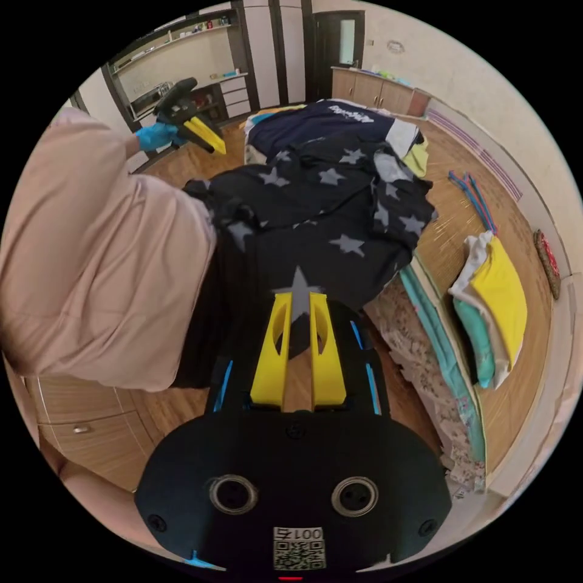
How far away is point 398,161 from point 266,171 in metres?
0.443

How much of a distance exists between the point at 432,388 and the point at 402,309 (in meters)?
0.312

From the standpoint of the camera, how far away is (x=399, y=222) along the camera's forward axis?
322mm

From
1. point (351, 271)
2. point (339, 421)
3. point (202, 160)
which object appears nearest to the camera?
point (339, 421)

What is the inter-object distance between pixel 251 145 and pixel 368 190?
25.82 inches

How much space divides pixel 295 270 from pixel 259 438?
9.31 inches

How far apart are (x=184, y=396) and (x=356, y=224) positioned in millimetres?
1142

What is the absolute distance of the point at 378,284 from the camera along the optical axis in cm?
29.4

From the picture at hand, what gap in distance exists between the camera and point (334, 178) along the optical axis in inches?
14.86

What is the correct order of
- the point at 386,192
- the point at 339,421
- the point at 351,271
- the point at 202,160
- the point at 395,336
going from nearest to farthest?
the point at 339,421, the point at 351,271, the point at 386,192, the point at 395,336, the point at 202,160

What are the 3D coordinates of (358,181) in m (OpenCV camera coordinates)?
(0.168, -0.296, 0.364)

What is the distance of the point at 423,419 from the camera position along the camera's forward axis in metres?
0.621

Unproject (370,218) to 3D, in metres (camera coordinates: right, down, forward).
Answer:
(0.176, -0.179, 0.346)

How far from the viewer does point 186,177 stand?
50.40 inches

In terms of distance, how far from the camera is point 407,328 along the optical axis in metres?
0.418

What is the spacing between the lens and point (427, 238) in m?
0.346

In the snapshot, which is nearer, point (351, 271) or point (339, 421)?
point (339, 421)

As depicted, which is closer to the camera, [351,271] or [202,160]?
[351,271]

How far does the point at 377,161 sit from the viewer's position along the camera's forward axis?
0.395 metres

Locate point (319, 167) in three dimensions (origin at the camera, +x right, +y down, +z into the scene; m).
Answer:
(0.071, -0.357, 0.390)

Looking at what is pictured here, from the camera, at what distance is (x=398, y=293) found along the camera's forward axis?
1.328ft

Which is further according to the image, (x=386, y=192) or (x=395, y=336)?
(x=395, y=336)

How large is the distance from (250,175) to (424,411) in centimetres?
126.5
